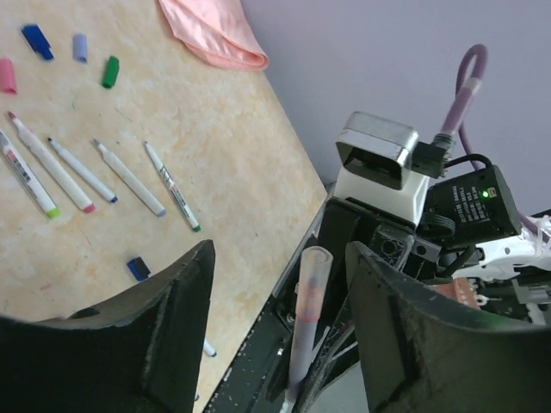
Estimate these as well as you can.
Input: i need the depth for pixel column 440, row 238
A rough figure will do.
Output: 260mm
Input: What's the as-the-crow-flies distance from pixel column 58, row 95 to pixel column 255, row 150? A rough figure will do.
Output: 317mm
Input: does the camera sit more than 700mm from pixel column 125, row 117
(Y/N)
Output: N
Input: Which lies at a shorter distance from the camera: pixel column 58, row 95 or pixel column 255, row 150?
Output: Pixel column 58, row 95
Input: Which of pixel column 447, row 134 and pixel column 281, row 158 is the camera farther from?
Output: Pixel column 281, row 158
